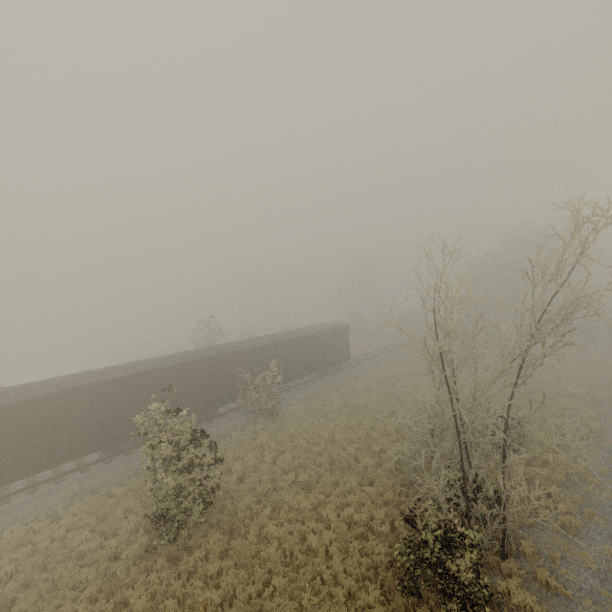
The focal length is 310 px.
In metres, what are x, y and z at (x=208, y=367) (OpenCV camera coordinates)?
(-6.55, 4.16, 20.66)

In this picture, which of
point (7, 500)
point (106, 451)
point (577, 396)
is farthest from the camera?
point (577, 396)

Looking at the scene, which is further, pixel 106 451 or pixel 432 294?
pixel 432 294

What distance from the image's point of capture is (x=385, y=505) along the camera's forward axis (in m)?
13.4

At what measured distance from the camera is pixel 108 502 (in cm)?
1462

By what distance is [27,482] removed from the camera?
616 inches

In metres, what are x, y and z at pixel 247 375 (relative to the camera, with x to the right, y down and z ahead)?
(-4.09, 4.82, 21.27)

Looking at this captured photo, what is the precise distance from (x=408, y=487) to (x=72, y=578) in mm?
13445

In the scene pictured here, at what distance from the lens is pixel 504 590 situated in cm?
889

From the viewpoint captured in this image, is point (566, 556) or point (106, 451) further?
point (106, 451)

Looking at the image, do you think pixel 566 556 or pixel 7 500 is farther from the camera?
pixel 7 500

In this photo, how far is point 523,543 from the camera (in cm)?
1044

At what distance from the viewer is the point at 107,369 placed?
17750 mm

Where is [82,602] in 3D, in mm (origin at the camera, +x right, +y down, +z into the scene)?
(-7035, 9354, 9641)

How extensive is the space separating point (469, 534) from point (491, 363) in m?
26.7

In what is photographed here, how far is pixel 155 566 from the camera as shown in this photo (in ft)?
34.7

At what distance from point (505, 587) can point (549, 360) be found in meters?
29.9

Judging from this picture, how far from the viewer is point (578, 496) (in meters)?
12.6

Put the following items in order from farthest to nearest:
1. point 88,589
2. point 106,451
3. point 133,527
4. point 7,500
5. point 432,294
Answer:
point 432,294 → point 106,451 → point 7,500 → point 133,527 → point 88,589

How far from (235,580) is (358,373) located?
22.2 m

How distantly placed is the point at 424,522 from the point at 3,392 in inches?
745

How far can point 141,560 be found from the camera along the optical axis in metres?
11.1
